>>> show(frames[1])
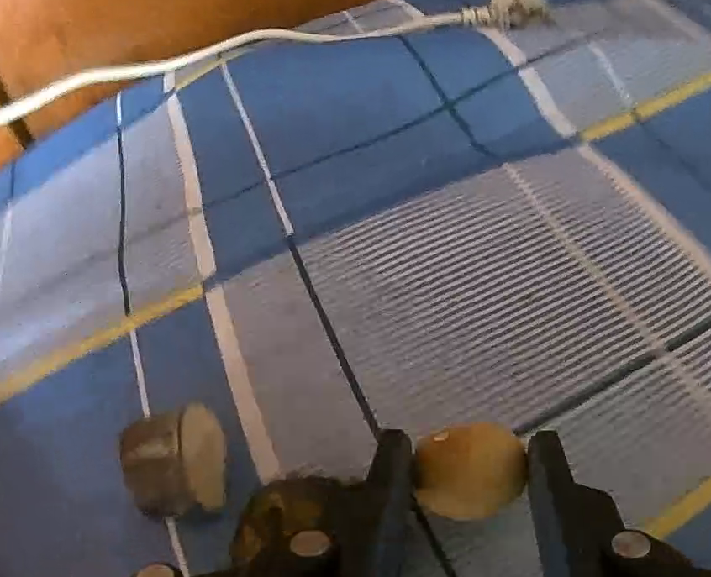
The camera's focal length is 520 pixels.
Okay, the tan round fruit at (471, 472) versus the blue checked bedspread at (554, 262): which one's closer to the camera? The tan round fruit.
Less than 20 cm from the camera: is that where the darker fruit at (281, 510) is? Yes.
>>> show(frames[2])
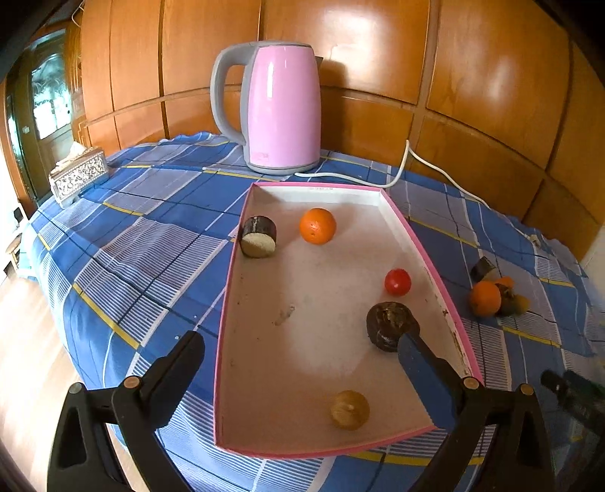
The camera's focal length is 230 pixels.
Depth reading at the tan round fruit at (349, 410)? Approx. 11.6 cm.
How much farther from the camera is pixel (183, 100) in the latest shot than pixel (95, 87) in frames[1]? 19.3 cm.
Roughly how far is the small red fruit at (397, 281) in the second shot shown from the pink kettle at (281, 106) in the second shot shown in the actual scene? Approx. 30.1 cm.
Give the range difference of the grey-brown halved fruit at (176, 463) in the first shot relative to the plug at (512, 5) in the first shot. Approx. -13.2 cm.
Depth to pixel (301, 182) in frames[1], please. Approx. 22.5 cm.
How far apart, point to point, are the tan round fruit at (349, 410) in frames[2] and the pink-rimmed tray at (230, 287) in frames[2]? Approx. 12.4 cm.
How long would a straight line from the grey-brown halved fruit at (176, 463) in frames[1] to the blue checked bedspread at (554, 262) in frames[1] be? Approx. 14.1 cm.
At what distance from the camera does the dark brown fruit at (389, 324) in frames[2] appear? Approx. 15.9 cm.
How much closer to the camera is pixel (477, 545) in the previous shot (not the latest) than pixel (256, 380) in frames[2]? 2.2 cm.
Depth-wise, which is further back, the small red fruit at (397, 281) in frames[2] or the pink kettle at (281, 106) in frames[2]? The pink kettle.
